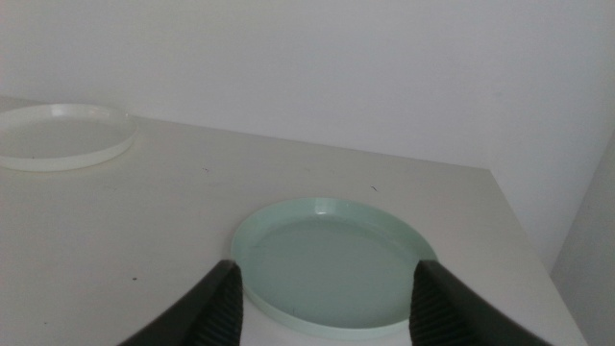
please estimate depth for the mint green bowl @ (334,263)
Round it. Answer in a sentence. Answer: The range from the camera to the mint green bowl @ (334,263) is 16 inches.
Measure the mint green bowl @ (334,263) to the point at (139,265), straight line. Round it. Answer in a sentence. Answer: The distance from the mint green bowl @ (334,263) to the point at (139,265) is 7 inches.
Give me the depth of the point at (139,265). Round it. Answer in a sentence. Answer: Looking through the camera, the point at (139,265) is about 15 inches away.
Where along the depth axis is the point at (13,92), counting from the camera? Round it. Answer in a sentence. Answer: In this image, the depth of the point at (13,92) is roughly 27 inches.
